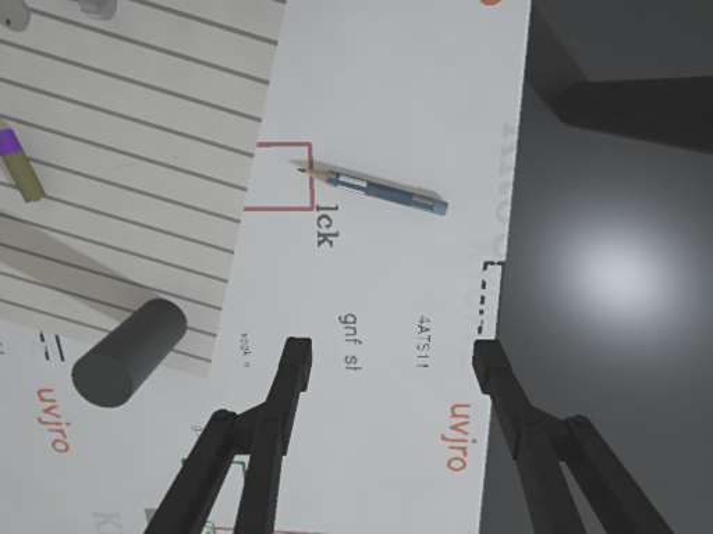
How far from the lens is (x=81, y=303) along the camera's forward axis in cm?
38.3

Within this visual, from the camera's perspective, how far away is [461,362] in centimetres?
37.5

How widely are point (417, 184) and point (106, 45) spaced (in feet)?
0.73

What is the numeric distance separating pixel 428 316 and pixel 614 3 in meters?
0.93

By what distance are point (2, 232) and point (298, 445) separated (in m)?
0.29

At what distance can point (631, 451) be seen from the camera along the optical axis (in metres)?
1.31

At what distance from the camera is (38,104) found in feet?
1.09

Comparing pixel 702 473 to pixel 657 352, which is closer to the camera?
pixel 657 352

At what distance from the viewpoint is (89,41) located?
0.32 metres

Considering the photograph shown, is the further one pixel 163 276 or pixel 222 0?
pixel 163 276

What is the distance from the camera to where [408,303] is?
1.187ft

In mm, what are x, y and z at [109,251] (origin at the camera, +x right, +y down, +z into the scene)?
(-187, -12, 365)

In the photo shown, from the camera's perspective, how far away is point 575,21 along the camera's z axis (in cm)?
96.8

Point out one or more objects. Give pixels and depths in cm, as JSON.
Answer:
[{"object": "cylinder", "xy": [128, 353], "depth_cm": 30.8}, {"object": "pencil", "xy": [379, 191], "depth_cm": 32.5}, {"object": "battery", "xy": [20, 167], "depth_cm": 33.5}]

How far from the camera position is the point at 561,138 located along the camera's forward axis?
1.05m

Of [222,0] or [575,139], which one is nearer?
[222,0]

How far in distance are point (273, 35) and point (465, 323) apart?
9.43 inches

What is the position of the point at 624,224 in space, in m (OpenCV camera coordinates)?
(0.611, -0.097, 1.099)
